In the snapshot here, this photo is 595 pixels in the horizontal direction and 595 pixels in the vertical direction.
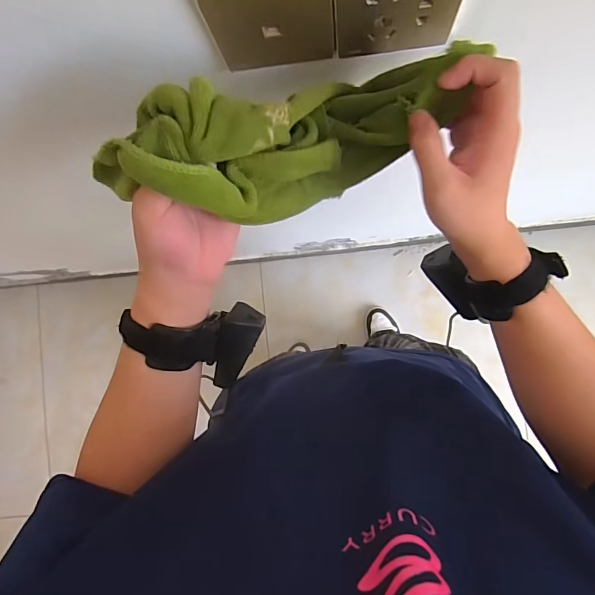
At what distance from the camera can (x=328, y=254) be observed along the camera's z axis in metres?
1.343

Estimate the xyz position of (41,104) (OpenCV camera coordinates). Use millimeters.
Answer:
(-695, -526, 1159)

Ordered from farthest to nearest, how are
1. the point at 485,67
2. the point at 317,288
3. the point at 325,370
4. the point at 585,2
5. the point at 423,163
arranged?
the point at 585,2, the point at 317,288, the point at 325,370, the point at 423,163, the point at 485,67

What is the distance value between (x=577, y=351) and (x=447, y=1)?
26.4 centimetres

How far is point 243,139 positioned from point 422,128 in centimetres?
12.0

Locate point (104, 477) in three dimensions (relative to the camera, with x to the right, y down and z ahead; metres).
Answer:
(-0.146, 0.136, 0.328)

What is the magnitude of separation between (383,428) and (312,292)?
104.4 centimetres

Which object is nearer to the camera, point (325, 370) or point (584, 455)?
point (584, 455)

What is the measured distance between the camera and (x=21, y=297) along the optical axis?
1.493m

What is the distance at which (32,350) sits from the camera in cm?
155.4

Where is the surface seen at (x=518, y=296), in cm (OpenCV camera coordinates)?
(16.7, -0.1, 31.4)

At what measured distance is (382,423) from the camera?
13.30 inches

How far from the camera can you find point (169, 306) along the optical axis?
313 mm

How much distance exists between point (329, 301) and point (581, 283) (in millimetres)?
817

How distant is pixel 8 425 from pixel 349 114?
1755 millimetres

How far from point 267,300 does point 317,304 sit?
0.169 metres

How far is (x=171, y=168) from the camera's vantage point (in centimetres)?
24.1

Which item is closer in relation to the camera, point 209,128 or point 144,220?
point 209,128

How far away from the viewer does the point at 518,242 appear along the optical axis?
0.321 m

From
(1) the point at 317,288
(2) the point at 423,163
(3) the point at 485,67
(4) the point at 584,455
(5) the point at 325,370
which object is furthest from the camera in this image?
(1) the point at 317,288

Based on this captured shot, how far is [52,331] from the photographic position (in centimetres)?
156.5

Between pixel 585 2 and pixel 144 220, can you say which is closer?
pixel 144 220

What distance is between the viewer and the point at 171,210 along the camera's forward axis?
276mm
